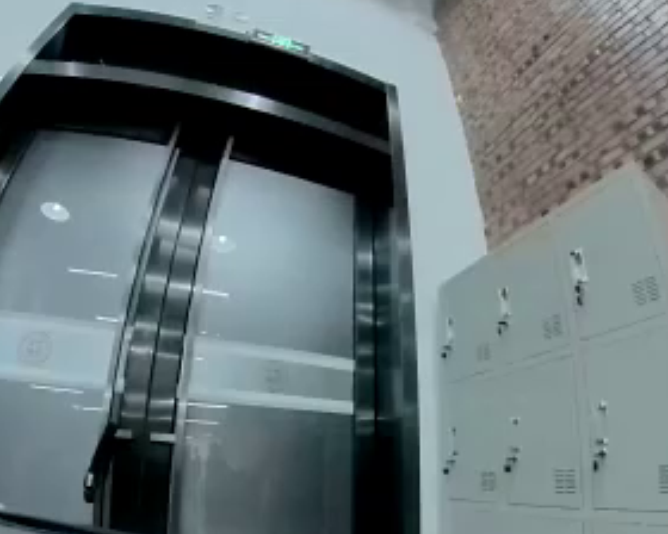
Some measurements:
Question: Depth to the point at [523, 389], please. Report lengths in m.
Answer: The point at [523, 389] sits about 0.957 meters away.

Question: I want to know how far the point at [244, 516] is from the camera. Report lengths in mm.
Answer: The depth is 1027 millimeters.

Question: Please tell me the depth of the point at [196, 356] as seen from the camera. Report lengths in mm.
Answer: It's 1271 millimeters away.

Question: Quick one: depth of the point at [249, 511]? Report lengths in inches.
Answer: 41.0 inches.

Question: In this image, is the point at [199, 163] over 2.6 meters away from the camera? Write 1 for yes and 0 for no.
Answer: 0

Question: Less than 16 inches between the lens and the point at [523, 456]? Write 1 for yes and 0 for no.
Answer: 0

